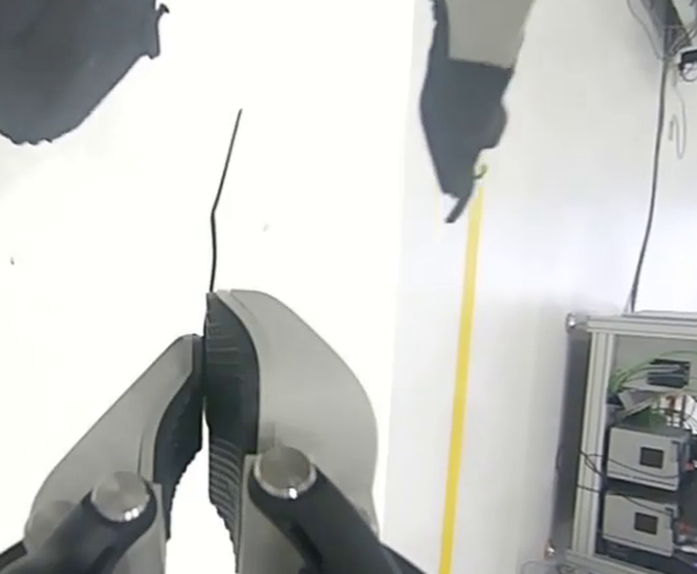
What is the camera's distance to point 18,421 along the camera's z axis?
26.2 centimetres

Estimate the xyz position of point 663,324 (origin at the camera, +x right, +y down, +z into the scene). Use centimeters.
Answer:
(138.5, 19.8, 323.1)

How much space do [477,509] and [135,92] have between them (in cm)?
248.5

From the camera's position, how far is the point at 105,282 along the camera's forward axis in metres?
0.30

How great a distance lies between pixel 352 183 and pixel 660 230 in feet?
14.13

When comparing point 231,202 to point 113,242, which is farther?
point 231,202

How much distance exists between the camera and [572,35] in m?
3.08

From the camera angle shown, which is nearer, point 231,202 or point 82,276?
point 82,276

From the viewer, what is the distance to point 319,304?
461 millimetres

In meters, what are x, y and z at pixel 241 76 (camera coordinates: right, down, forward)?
(-0.072, -0.132, 0.384)

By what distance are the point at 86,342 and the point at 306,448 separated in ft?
0.77

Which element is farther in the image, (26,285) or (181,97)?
(181,97)

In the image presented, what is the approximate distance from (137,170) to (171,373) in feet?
0.79

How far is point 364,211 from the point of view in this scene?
50.4 cm

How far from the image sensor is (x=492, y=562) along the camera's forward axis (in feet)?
8.73

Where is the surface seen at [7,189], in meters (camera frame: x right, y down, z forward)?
(-0.160, -0.046, 0.257)

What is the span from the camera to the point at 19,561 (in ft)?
0.23

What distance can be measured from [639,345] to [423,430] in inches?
60.78

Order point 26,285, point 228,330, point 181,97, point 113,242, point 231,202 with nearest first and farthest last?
point 228,330
point 26,285
point 113,242
point 181,97
point 231,202

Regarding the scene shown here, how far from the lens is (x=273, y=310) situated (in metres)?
0.12

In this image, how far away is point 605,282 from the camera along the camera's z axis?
367.1cm

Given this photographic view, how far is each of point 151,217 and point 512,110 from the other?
2468 millimetres

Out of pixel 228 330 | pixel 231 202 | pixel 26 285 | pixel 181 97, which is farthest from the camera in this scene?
pixel 231 202
